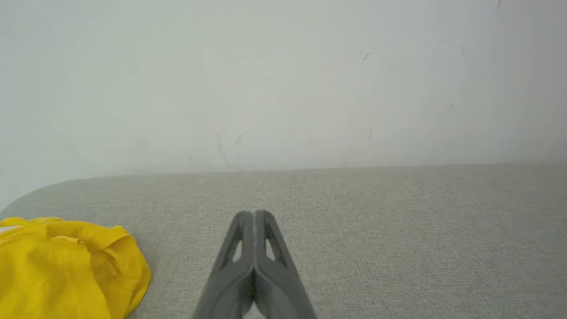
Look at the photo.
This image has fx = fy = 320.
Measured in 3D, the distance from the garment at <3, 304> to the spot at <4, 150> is 49.6 centimetres.
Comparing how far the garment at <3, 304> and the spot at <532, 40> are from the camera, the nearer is the garment at <3, 304>.
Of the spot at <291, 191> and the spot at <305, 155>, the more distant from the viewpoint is the spot at <305, 155>.
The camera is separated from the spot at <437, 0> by 44.1 centimetres.
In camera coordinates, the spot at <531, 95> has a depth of 52.0 centimetres.
